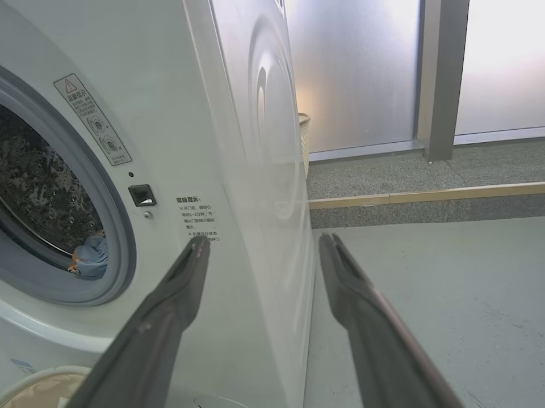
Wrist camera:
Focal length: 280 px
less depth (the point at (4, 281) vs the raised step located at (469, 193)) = The point at (4, 281)
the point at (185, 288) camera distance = 80 millimetres
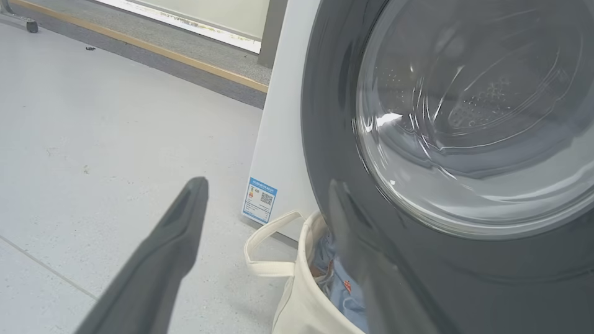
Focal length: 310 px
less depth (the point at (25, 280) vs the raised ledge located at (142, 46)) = The point at (25, 280)
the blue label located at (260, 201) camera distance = 705 millimetres
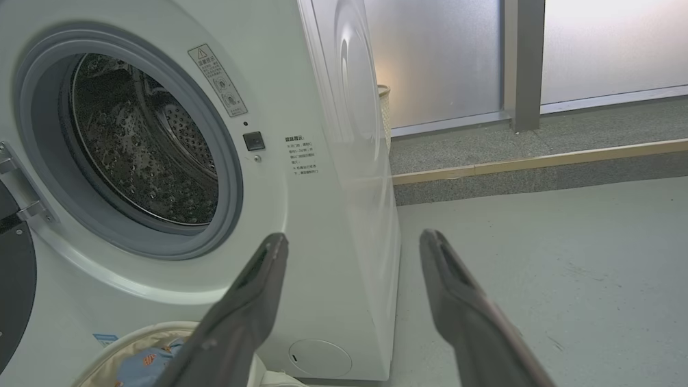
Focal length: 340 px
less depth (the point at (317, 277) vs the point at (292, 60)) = The point at (292, 60)
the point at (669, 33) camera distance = 1070 millimetres
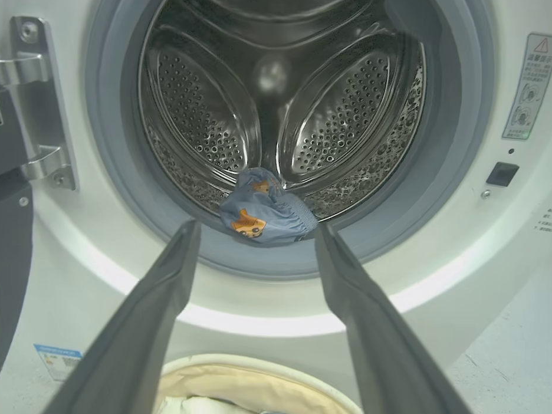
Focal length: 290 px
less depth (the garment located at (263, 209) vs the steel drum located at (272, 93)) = The garment
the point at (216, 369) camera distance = 361 millimetres
